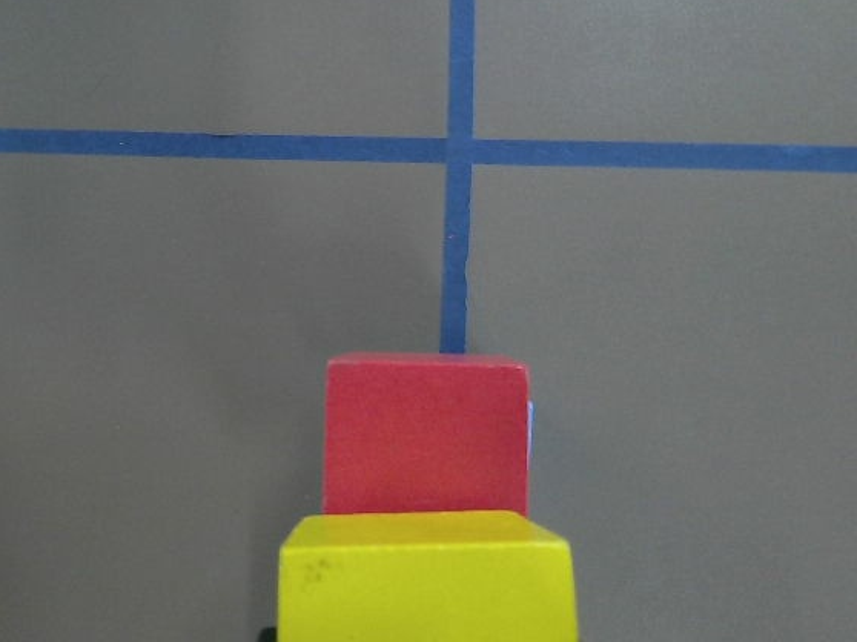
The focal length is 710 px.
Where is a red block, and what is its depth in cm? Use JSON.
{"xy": [423, 432], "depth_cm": 17.7}
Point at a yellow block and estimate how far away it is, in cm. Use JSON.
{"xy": [426, 579], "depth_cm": 13.4}
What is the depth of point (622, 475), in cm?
26.7
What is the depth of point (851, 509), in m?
0.259
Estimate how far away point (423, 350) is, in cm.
27.6
